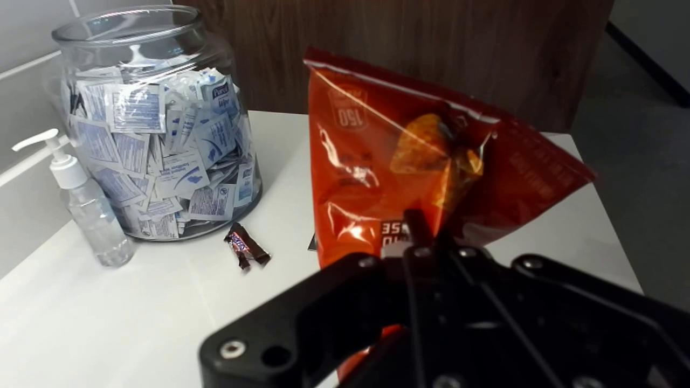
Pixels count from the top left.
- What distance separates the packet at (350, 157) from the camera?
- 17.3 centimeters.
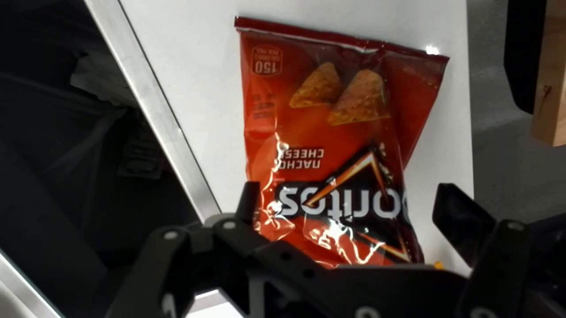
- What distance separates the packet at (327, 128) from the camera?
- 17.6 centimeters.
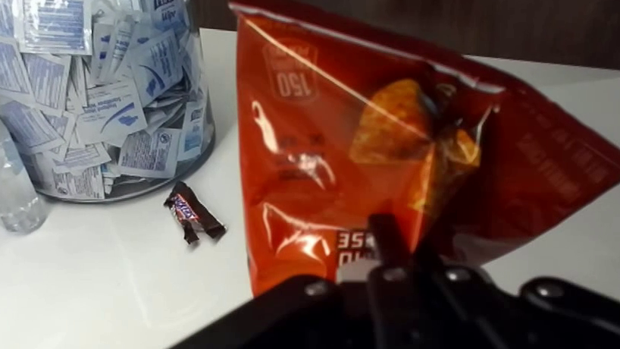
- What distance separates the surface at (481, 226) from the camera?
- 16.3 centimeters.
